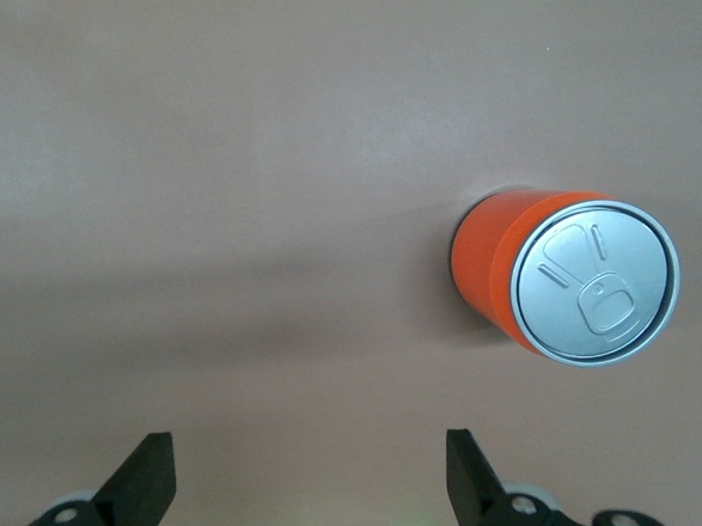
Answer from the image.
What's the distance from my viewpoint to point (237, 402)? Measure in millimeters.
663 millimeters
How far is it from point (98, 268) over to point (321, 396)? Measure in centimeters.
35.8 centimeters
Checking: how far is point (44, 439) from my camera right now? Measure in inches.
26.2 inches
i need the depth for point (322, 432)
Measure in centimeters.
67.4 centimeters
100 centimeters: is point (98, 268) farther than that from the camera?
no
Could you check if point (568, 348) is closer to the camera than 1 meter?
yes
